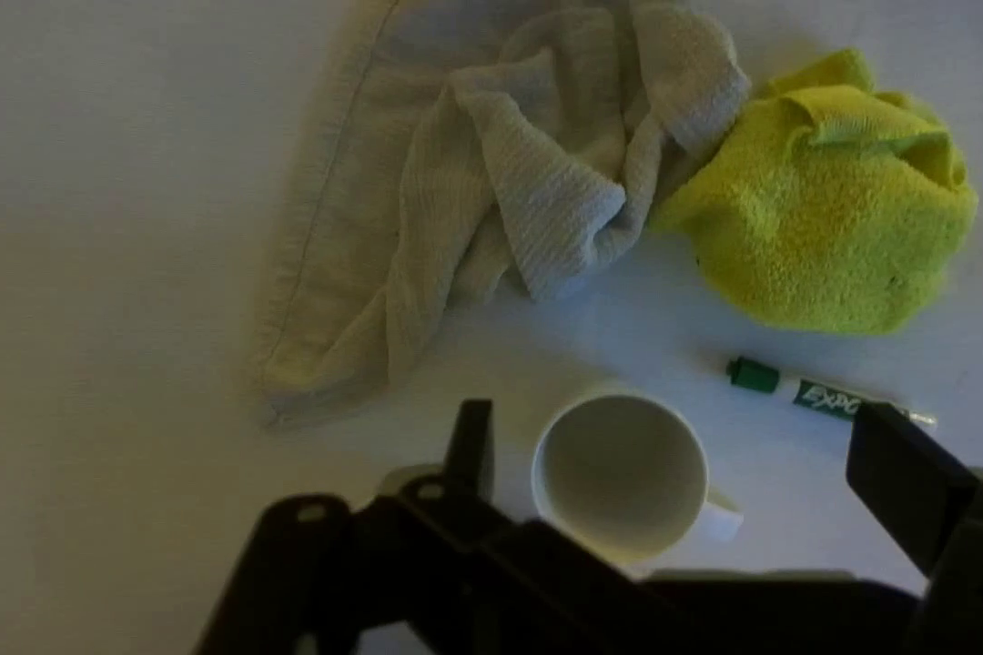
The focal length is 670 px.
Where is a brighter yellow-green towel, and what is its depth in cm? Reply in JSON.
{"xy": [822, 212], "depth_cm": 32.5}
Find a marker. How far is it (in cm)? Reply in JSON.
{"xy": [834, 401], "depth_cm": 39.3}
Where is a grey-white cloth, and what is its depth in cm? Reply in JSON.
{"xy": [522, 116], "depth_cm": 36.1}
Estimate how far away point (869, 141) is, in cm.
31.7
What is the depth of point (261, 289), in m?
0.425
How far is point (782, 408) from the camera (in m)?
0.402
